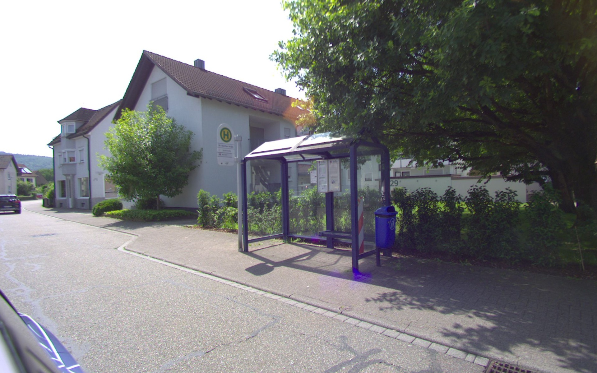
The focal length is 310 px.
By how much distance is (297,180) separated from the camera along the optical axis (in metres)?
23.0

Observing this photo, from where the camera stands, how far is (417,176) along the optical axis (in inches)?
1515

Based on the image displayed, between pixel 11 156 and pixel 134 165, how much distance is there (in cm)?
7429

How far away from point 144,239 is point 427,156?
11.1m

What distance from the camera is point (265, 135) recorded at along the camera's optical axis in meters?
22.7

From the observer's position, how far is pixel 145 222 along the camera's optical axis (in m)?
14.8

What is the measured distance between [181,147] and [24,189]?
80.8 meters

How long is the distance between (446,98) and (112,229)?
1296 cm

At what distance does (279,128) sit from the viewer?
861 inches

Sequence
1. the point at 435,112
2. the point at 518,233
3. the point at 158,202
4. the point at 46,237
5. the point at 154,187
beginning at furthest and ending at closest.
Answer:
the point at 158,202 → the point at 154,187 → the point at 46,237 → the point at 518,233 → the point at 435,112

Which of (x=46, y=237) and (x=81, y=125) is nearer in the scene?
(x=46, y=237)

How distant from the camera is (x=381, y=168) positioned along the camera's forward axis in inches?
246

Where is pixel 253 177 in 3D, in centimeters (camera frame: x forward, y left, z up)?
(2187, 283, 52)

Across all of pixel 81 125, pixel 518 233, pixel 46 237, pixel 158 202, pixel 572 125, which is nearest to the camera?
pixel 518 233

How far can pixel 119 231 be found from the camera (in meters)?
12.1

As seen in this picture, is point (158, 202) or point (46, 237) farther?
point (158, 202)

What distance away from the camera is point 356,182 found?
5.29 metres

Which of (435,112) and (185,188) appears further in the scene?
(185,188)

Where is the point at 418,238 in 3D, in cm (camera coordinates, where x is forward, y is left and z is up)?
(677, -273, -113)

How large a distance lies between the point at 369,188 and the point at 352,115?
182 cm

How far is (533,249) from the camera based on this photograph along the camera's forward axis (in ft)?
17.0

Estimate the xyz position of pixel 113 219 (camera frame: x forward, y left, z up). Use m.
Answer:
(17.51, 10.19, -1.86)

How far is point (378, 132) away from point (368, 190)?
1986mm
